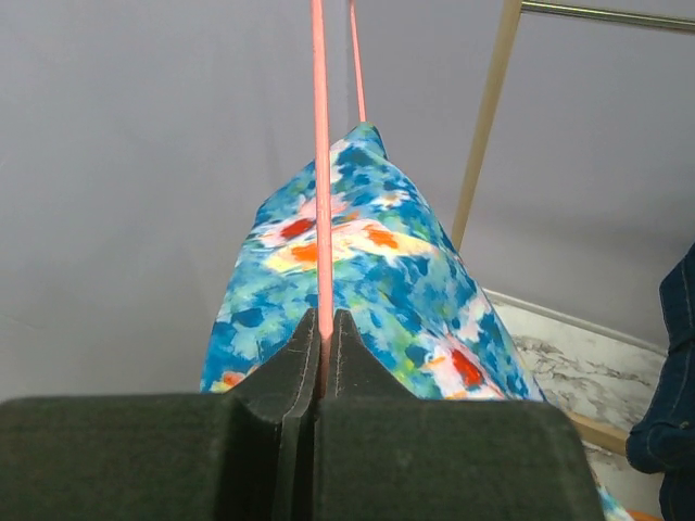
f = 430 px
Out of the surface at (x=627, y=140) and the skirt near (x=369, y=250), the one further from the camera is the surface at (x=627, y=140).
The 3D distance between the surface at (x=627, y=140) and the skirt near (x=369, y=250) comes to 57 cm.
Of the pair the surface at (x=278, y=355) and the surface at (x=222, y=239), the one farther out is the surface at (x=222, y=239).
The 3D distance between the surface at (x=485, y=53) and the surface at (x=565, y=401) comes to 55 cm.
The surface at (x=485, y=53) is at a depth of 59 cm.
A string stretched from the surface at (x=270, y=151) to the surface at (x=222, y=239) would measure 13 cm.
